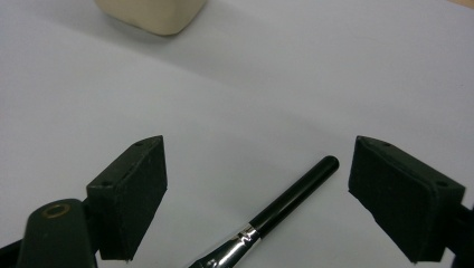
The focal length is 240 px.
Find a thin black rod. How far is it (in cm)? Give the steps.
Position in the image: (274, 214)
Edges: (290, 188), (302, 201)
Apparent size = sqrt((302 - 290)**2 + (201 - 188)**2) = 18 px
Physical size ~ 1.1 cm
Depth = focal length * physical size / apparent size = 240 * 1.1 / 18 = 14.7 cm
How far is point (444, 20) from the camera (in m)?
0.261
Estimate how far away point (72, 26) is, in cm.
19.3
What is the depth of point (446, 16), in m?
0.266
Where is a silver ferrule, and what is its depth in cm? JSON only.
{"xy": [249, 237], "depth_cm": 13.4}
